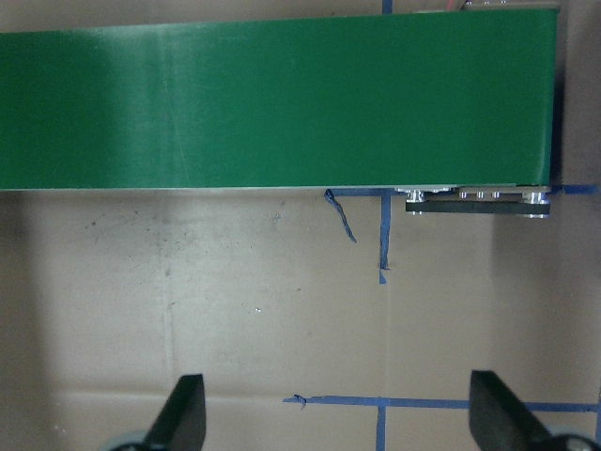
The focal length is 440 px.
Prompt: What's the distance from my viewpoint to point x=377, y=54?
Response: I'd estimate 382 millimetres.

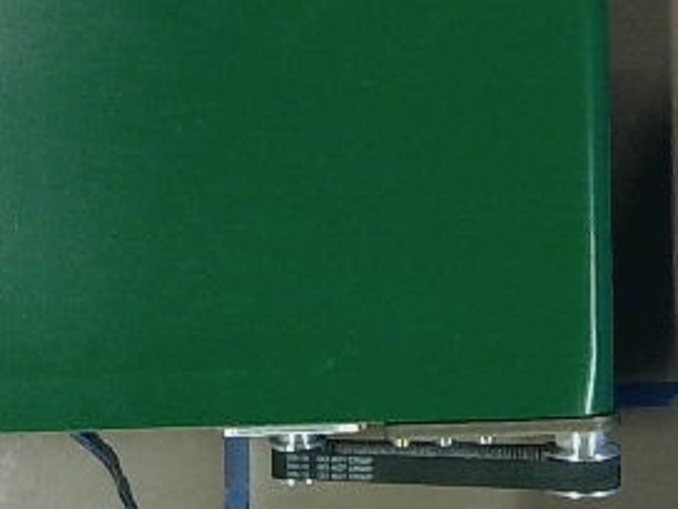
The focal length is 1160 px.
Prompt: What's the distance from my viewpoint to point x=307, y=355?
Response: I'd estimate 392 millimetres.

